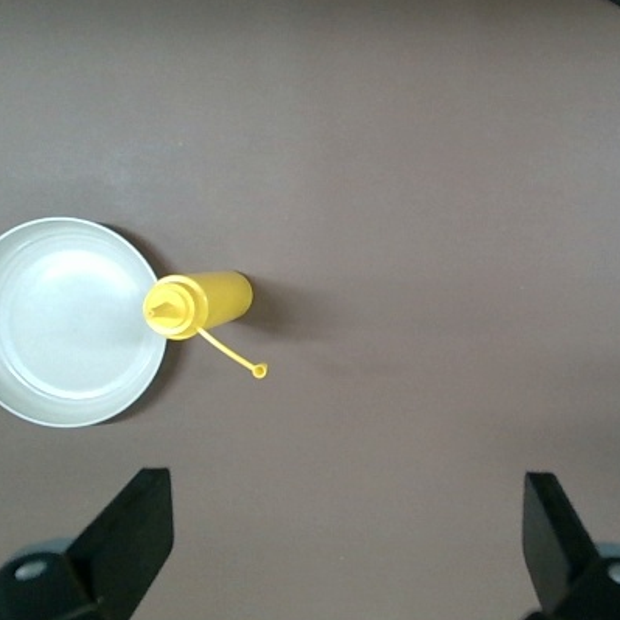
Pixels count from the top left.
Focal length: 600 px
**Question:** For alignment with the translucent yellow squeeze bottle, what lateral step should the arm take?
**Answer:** Left 137 millimeters.

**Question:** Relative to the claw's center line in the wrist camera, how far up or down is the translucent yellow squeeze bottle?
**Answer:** Up 2 millimeters.

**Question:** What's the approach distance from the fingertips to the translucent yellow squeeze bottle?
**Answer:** 269 millimeters.

